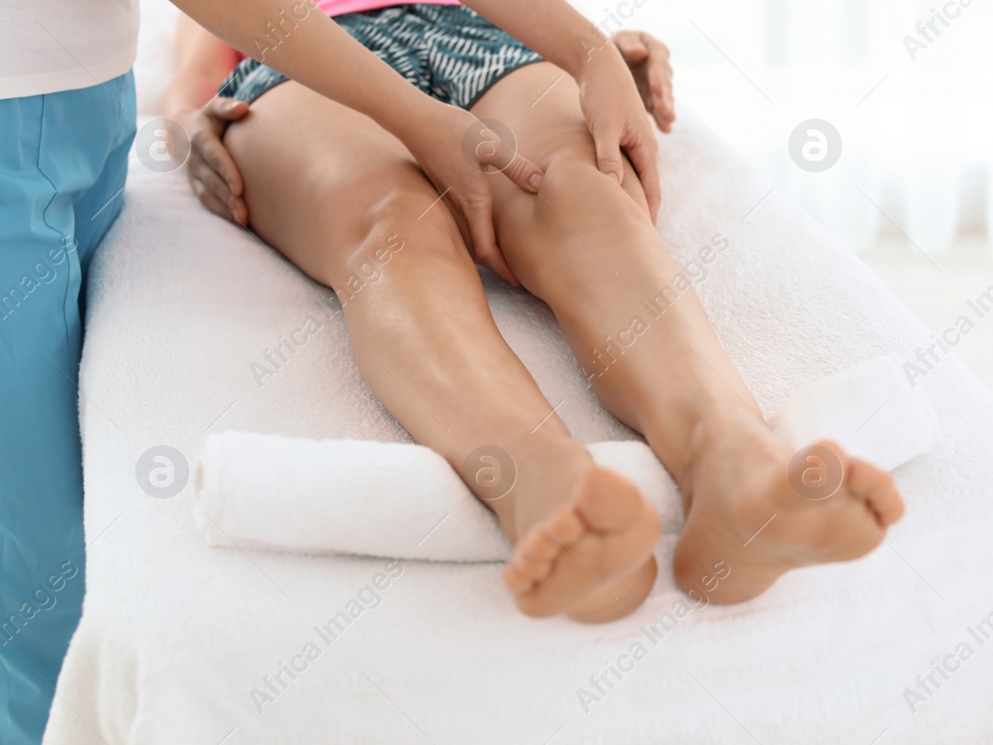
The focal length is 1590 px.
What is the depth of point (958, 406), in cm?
163.7
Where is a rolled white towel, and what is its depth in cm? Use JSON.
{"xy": [454, 514], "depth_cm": 143.8}
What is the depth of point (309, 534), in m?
1.424
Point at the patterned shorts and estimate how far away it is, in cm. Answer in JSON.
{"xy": [417, 52], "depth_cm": 203.7}
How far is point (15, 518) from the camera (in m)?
1.701
